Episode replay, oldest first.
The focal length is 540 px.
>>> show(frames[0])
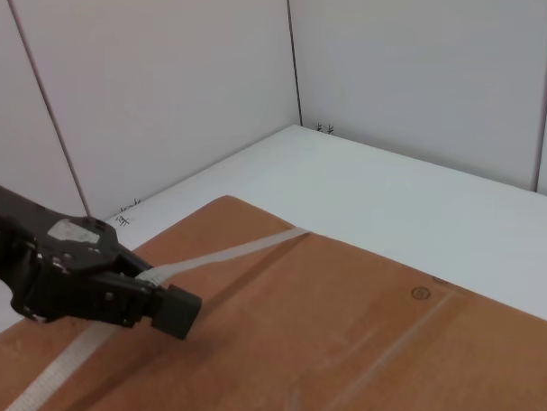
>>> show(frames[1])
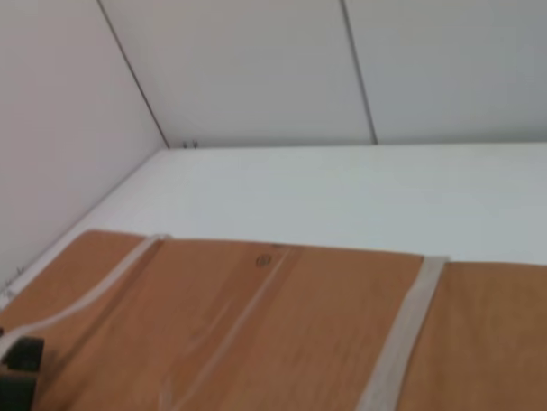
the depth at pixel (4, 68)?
77.0 cm
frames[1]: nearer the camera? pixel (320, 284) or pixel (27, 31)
Pixel (320, 284)
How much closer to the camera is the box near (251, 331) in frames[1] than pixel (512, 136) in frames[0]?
19.7 cm
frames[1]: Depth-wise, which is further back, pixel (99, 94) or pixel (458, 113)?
Pixel (99, 94)
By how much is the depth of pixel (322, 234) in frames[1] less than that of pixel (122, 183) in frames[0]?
17.1 cm
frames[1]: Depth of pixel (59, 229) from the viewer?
86.1 cm
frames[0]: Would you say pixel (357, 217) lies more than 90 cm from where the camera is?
Nope
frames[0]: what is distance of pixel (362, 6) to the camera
79.5 cm
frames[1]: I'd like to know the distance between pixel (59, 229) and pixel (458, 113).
61.2 cm
